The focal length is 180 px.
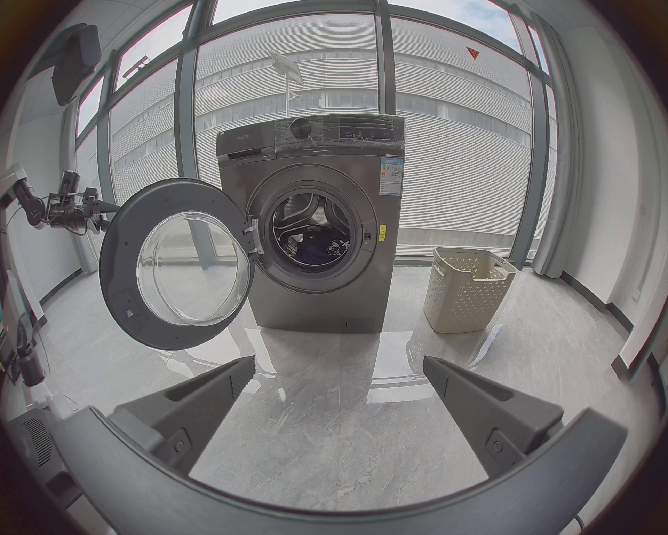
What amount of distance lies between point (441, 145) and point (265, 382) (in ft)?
5.588

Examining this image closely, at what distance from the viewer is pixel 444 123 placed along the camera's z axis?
3.073 ft

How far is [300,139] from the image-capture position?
17.44 inches

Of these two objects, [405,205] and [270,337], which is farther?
[405,205]

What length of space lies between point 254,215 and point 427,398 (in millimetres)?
879

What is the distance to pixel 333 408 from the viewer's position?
0.506 metres

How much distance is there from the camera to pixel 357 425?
45.0cm

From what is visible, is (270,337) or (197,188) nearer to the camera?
(197,188)

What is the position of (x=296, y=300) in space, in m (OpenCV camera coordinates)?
(-0.153, 0.139, 0.722)

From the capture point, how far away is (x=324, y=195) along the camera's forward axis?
525 millimetres

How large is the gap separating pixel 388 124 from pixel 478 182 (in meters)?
1.239

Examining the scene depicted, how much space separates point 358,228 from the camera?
576 mm

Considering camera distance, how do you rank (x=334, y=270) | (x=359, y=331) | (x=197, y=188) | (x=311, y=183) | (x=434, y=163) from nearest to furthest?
1. (x=197, y=188)
2. (x=311, y=183)
3. (x=334, y=270)
4. (x=359, y=331)
5. (x=434, y=163)

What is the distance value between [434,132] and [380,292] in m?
1.189

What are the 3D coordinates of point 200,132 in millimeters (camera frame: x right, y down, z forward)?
(-1051, -1048, 1011)

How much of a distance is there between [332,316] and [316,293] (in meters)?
0.133

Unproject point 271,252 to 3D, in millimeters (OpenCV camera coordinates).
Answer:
(-228, -49, 633)

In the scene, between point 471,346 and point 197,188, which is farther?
point 471,346

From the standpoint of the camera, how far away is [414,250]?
142.3 cm

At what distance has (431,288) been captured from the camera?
81.6 cm

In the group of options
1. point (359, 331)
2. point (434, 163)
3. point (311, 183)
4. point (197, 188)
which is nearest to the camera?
point (197, 188)

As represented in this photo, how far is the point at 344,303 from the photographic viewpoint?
71.1 centimetres

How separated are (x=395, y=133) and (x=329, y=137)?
0.185 m
